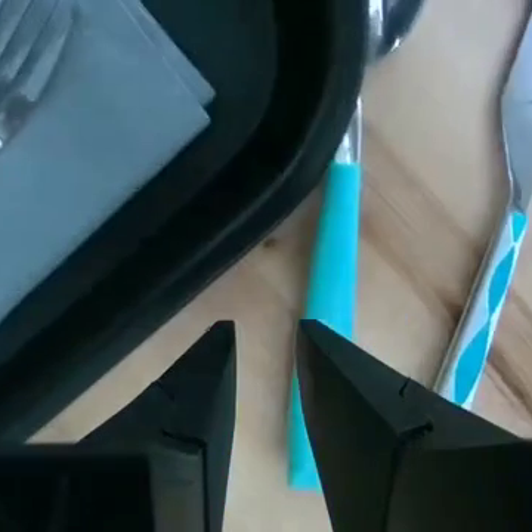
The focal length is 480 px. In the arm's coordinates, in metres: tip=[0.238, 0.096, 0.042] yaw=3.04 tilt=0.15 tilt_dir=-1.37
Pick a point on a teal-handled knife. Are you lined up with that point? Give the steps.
Teal-handled knife: pixel (500, 253)
Where the gripper would land: (270, 288)
Error right in the picture ≈ 0.073 m
Error up in the picture ≈ 0.012 m
Picture right, in the arm's axes = (cos(yaw), sin(yaw)) = (cos(3.04), sin(3.04)) = (-0.995, 0.101)
Picture up, in the arm's axes = (-sin(yaw), cos(yaw)) = (-0.101, -0.995)
Move = error right × picture right + error up × picture up = 0.073 × (-0.995, 0.101) + 0.012 × (-0.101, -0.995) = (-0.074, -0.005) m
Target = tip + move = (0.238, 0.096) + (-0.074, -0.005) = (0.164, 0.091) m
Distance to move = √((-0.074)² + (-0.005)²) = 0.074 m
Lined up (within 0.02 m)? 0.074 ≥ 0.02, so no
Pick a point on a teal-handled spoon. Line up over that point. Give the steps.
Teal-handled spoon: pixel (336, 235)
Where the gripper would land: (270, 288)
Error right in the picture ≈ 0.020 m
Error up in the picture ≈ 0.019 m
Picture right, in the arm's axes = (cos(yaw), sin(yaw)) = (cos(3.04), sin(3.04)) = (-0.995, 0.101)
Picture up, in the arm's axes = (-sin(yaw), cos(yaw)) = (-0.101, -0.995)
Move = error right × picture right + error up × picture up = 0.020 × (-0.995, 0.101) + 0.019 × (-0.101, -0.995) = (-0.022, -0.017) m
Target = tip + move = (0.238, 0.096) + (-0.022, -0.017) = (0.216, 0.079) m
Distance to move = √((-0.022)² + (-0.017)²) = 0.028 m
Lined up before the move (within 0.02 m)? 0.028 ≥ 0.02, so no
